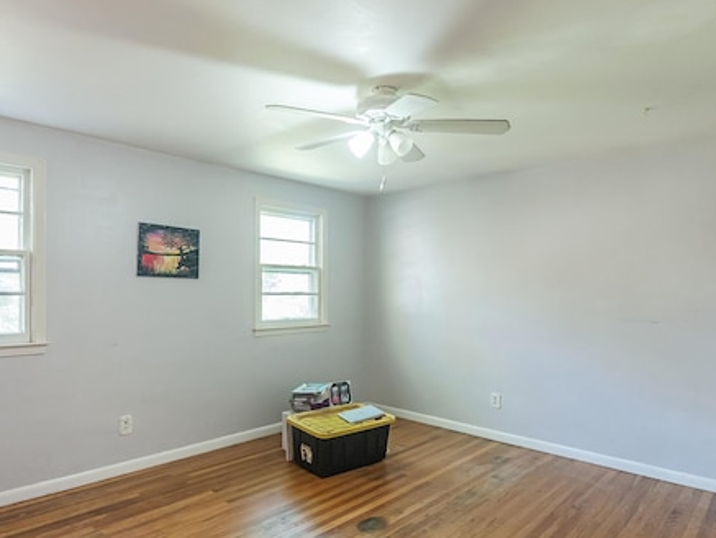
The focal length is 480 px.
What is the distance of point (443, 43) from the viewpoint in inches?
81.7

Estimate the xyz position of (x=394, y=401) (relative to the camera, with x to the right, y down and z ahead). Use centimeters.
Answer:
(38, 141, 510)

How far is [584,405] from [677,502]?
89 cm

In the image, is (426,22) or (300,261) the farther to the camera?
(300,261)

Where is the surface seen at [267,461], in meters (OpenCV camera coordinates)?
(-0.70, 1.49, 3.63)

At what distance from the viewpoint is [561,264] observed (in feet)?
13.2

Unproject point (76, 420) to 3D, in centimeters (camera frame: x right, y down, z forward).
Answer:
(-191, 103, 313)

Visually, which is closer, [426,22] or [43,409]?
[426,22]

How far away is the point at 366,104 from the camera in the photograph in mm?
2493

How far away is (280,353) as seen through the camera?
14.6ft

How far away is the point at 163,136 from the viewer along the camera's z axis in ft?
10.7

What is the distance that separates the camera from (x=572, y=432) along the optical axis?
3.91 metres

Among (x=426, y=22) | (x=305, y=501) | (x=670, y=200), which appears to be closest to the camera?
(x=426, y=22)

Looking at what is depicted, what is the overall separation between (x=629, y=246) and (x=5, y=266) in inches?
169

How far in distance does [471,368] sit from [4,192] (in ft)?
12.8

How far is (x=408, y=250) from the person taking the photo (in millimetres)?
5011

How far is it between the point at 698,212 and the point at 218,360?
12.2 ft

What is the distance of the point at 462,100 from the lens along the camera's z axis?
2698 millimetres

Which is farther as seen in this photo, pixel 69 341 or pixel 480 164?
pixel 480 164

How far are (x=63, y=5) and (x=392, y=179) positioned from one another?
3147 mm

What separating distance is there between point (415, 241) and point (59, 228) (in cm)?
316

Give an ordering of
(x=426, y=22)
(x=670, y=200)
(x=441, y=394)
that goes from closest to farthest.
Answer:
(x=426, y=22)
(x=670, y=200)
(x=441, y=394)

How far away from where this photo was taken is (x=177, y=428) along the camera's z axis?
367 centimetres
